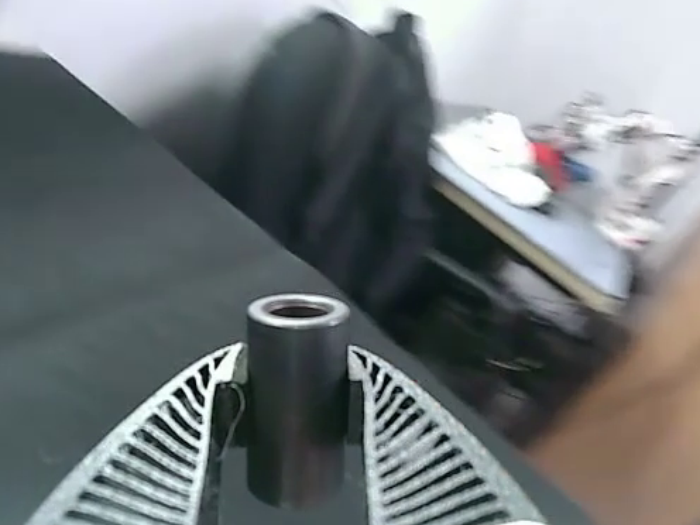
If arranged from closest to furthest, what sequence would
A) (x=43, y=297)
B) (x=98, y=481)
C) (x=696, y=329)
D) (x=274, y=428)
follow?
(x=98, y=481), (x=274, y=428), (x=43, y=297), (x=696, y=329)

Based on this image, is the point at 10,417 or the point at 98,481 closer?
the point at 98,481

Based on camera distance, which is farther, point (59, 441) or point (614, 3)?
point (614, 3)

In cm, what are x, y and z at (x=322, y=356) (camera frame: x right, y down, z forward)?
(-0.5, 1.8, 12.2)

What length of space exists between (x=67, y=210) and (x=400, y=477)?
13.33 inches

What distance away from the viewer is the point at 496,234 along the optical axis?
1.189 meters

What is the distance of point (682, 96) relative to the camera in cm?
175.4

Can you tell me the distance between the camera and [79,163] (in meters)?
0.429

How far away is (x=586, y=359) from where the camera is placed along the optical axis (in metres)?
1.615

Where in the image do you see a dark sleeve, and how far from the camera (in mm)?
[295,401], 123 mm

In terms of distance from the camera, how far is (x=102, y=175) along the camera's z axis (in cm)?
43.0

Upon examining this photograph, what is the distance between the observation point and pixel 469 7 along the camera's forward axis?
1610 mm

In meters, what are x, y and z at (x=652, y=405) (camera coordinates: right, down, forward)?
(0.673, 0.319, 1.426)

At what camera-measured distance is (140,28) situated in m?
0.820

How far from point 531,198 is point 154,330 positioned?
1050 mm

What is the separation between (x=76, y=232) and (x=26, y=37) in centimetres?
44.8

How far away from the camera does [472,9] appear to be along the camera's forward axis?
5.328 ft
